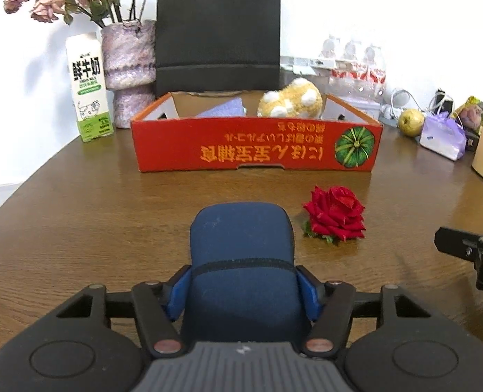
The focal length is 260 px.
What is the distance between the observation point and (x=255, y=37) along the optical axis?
44.6cm

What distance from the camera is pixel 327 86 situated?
0.513m

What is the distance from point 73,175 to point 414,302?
414mm

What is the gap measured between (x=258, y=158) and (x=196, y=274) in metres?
0.215

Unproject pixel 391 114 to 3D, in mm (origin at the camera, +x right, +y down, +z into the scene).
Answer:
(411, -227, 600)

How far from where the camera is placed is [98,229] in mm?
225

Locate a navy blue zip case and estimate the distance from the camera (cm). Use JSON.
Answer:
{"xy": [242, 239], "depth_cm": 14.7}

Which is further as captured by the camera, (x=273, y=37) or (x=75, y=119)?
(x=75, y=119)

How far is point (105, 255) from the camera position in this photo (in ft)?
0.648

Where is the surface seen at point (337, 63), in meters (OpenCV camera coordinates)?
(0.191, -0.267, 0.443)

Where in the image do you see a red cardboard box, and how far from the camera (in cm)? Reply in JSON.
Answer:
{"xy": [256, 146], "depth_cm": 31.1}

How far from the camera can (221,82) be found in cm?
49.0

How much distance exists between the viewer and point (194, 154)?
1.031 ft

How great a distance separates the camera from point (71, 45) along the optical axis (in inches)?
14.59

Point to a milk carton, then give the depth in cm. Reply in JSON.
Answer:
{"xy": [89, 86], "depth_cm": 42.4}

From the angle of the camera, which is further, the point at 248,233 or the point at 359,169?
the point at 359,169

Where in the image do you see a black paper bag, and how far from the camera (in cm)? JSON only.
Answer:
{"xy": [218, 34], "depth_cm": 44.3}

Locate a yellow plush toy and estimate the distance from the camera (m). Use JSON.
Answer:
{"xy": [290, 100], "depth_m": 0.358}

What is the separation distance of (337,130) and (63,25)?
0.722 m

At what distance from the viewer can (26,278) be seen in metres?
0.163

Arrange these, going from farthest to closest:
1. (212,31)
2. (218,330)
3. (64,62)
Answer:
(64,62), (212,31), (218,330)

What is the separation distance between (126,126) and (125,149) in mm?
142
